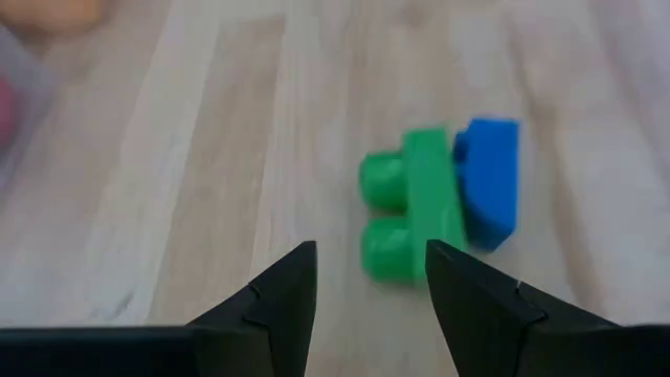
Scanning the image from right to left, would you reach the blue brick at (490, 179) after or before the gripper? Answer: before
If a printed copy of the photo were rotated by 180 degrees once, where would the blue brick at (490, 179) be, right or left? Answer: left
